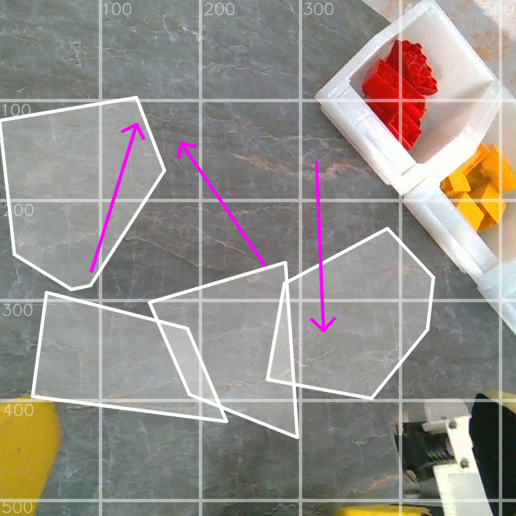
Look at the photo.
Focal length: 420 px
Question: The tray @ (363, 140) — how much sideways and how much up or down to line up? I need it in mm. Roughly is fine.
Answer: Right: 90 mm; up: 4 mm.

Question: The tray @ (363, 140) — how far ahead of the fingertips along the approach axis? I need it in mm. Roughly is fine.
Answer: Approx. 316 mm.

